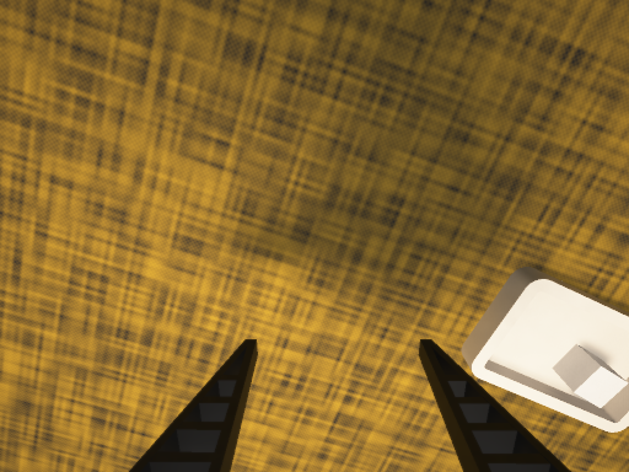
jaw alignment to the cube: right: 137 mm and down: 51 mm
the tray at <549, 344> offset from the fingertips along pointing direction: 67 mm
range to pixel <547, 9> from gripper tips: 172 mm
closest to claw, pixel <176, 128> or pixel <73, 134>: pixel <176, 128>
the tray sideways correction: right: 127 mm
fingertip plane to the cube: 47 mm
